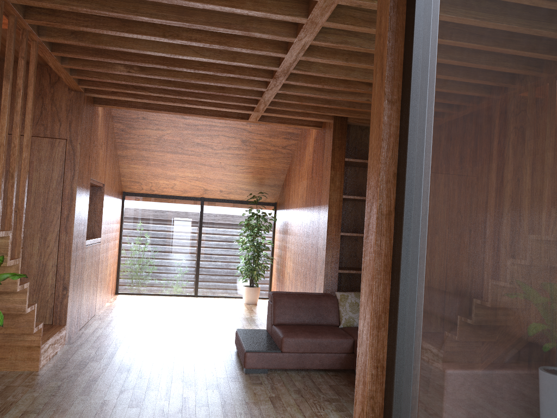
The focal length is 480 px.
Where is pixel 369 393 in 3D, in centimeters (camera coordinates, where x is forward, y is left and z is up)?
(141, -24, -53)

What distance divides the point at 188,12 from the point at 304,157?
3468 millimetres

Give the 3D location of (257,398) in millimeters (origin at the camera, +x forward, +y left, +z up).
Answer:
(3302, 201, -1279)

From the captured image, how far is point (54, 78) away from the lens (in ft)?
14.3

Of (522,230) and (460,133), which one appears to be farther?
(460,133)

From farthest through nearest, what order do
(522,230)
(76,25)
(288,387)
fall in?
1. (288,387)
2. (76,25)
3. (522,230)

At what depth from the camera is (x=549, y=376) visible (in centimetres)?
83

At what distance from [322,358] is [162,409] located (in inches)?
56.0

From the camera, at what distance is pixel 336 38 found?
2886mm

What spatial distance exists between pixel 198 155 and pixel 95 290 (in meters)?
2.24

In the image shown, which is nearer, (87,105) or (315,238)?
(87,105)

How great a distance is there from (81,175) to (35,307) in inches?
60.3

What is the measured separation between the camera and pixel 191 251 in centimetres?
754

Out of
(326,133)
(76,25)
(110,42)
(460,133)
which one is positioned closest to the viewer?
(460,133)

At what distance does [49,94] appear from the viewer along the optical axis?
4347mm

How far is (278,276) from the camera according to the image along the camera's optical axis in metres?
7.20

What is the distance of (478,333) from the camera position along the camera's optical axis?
104cm

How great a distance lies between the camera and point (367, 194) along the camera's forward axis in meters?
1.51

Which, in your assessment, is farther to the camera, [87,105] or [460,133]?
[87,105]

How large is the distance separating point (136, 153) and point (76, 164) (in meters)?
2.24

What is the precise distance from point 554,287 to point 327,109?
3943 millimetres

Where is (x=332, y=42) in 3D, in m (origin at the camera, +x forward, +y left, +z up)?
(2.88, -0.27, 1.01)

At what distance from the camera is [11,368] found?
3.55 m
